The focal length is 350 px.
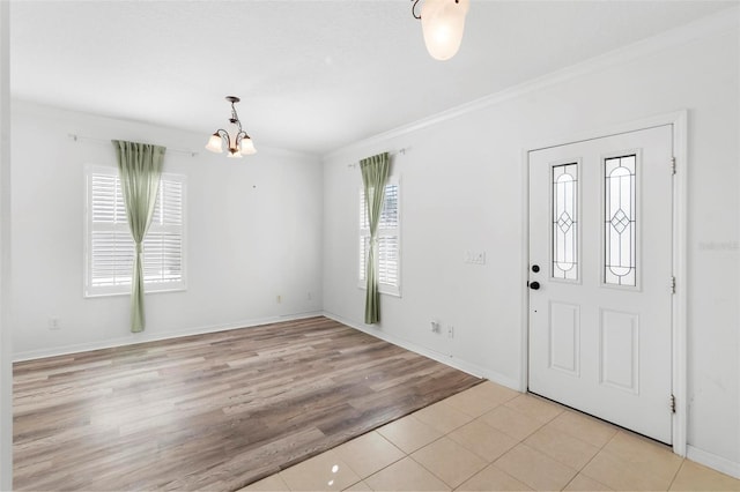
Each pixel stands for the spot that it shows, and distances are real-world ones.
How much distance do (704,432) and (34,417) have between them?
4.81 m

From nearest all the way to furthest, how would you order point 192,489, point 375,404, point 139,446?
point 192,489, point 139,446, point 375,404

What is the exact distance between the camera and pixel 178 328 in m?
4.80

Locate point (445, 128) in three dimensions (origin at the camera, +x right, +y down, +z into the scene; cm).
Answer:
(85, -132, 392)

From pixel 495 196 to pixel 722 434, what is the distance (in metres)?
2.29

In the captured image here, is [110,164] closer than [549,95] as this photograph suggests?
No

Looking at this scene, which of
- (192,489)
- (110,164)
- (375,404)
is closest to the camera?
(192,489)

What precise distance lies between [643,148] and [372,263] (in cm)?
320

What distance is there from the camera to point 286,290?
5.80m

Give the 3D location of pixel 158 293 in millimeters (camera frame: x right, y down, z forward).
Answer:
(-2828, 643, 4652)

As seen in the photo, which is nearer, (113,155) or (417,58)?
(417,58)

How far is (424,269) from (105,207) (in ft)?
13.2

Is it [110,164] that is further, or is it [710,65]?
[110,164]

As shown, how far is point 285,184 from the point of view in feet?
18.8

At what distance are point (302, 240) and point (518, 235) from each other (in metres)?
3.74

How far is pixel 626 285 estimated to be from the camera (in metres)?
2.61

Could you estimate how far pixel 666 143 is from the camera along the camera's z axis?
2398 millimetres

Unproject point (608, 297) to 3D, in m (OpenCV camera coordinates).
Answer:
(1.86, 0.40, 2.70)

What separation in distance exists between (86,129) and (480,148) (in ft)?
15.1

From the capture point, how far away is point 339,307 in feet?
19.0

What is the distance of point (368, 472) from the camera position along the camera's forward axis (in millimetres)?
2137

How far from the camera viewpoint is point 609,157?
8.77 ft

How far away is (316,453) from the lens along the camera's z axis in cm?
232
